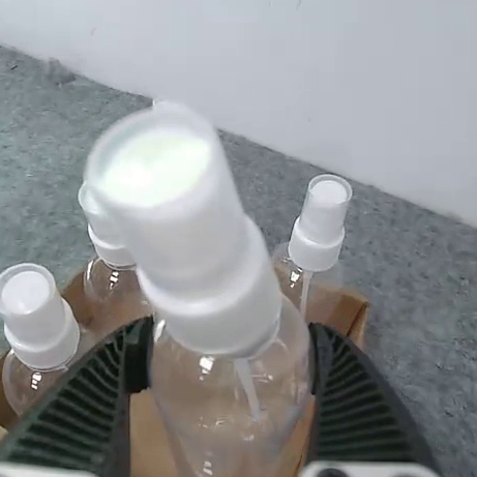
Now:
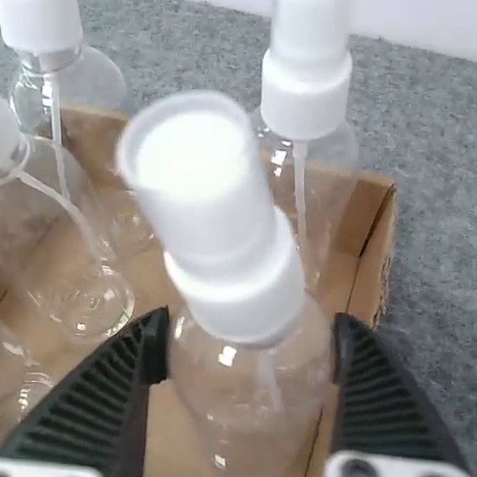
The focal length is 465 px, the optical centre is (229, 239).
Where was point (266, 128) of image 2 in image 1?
[289, 258]
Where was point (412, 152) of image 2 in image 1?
[386, 276]
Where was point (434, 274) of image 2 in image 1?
[392, 371]
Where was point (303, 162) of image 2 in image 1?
[308, 281]
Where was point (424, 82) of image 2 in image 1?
[401, 224]
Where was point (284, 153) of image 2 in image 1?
[297, 275]
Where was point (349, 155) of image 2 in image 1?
[337, 281]
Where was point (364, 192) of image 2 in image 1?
[347, 303]
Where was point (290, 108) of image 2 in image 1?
[306, 252]
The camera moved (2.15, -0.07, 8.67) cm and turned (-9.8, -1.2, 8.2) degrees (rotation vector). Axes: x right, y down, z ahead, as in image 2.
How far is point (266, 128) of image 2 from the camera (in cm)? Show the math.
Match in image 1: (289, 258)
Lens distortion: small
With the camera's turn undone = (289, 258) rotated by (9.8, 1.2, -8.2) degrees = (296, 169)
Parallax in y = 169 - 128 = 41 px
Pixels from centre = 169 - 239 = -70 px
Depth = (focal length * move down - pixels from centre * move ahead) / parallax = (465 * (-0.07) - (-70) * 8.67) / 41 = (-32.55 - (-606.9)) / 41 = 574.35 / 41 = 14.0 cm
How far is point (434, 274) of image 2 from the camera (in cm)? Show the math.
Match in image 1: (392, 371)
Lens distortion: small
With the camera's turn undone = (392, 371) rotated by (9.8, 1.2, -8.2) degrees = (409, 265)
Parallax in x = 409 - 434 = -25 px
Pixels from centre = 409 - 229 = 180 px
Depth = (focal length * move right - pixels from centre * move ahead) / parallax = (465 * 2.15 - 180 * 8.67) / (-25) = (999.75 - 1560.6) / (-25) = -560.85 / (-25) = 22.4 cm
